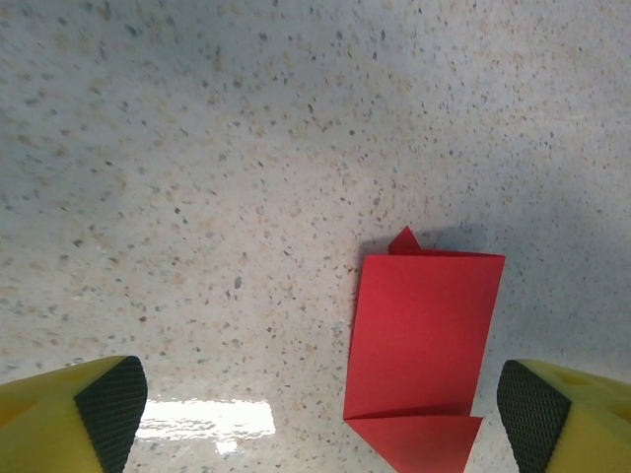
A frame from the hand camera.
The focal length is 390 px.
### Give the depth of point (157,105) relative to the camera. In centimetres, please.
14.5 cm

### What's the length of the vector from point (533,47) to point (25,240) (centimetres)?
30.7 cm

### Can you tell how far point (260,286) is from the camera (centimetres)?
17.8 cm

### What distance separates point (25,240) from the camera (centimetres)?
13.0 cm

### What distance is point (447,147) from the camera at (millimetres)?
228 mm

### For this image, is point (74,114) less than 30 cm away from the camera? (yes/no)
yes

